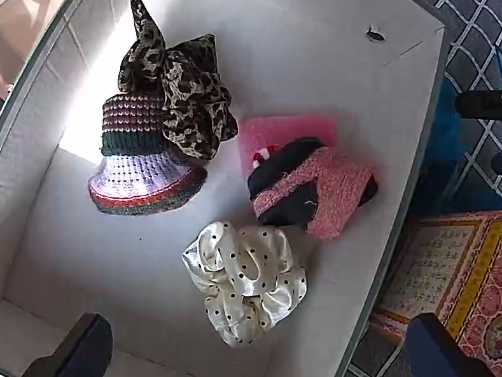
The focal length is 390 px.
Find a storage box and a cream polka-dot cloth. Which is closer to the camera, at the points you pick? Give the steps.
Storage box: at (498, 283), depth ≈ 14.9 cm
Cream polka-dot cloth: at (247, 272), depth ≈ 21.5 cm
Depths: 14.9 < 21.5
Answer: storage box
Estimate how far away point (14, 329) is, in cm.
19.9
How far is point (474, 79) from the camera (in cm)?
32.5
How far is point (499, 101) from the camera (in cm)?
19.3
